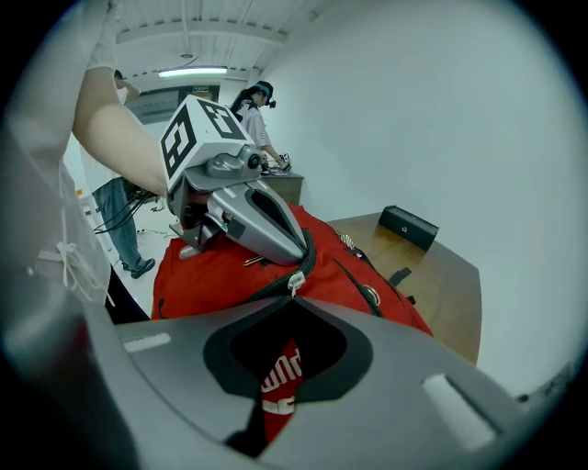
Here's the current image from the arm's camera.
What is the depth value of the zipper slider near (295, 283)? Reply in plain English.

Roughly 12.2 cm.

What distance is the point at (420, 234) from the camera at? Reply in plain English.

Somewhere near 42.6 cm.

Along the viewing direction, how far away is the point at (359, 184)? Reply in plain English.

Maybe 84.4 cm.

